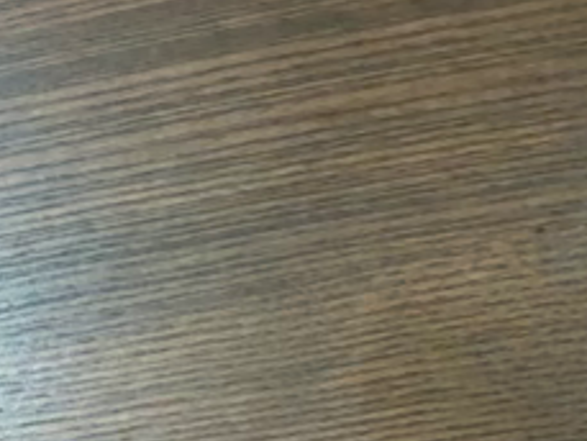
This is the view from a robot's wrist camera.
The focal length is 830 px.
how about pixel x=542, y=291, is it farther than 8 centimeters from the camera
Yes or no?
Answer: Yes.
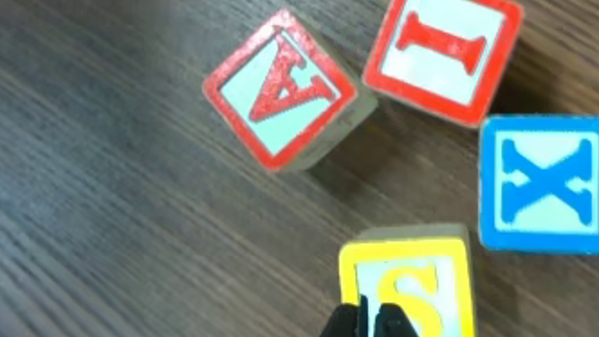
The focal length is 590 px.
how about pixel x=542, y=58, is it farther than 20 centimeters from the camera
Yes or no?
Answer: No.
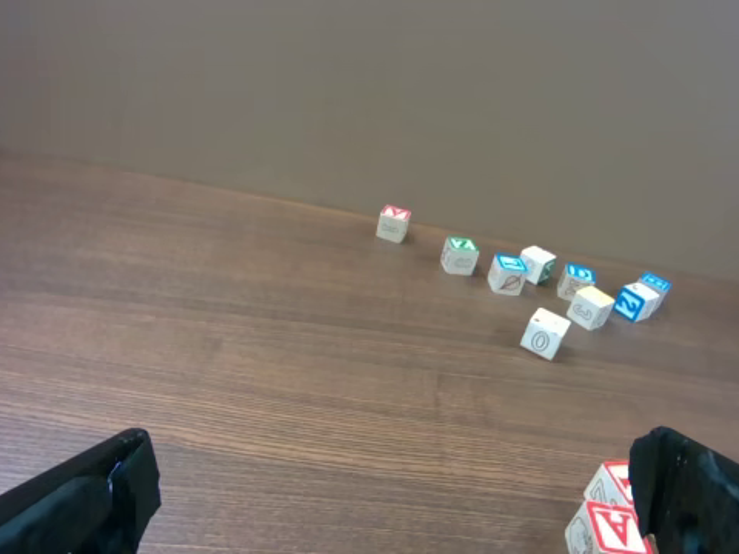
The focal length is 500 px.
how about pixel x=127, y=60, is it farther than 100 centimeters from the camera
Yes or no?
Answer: No.
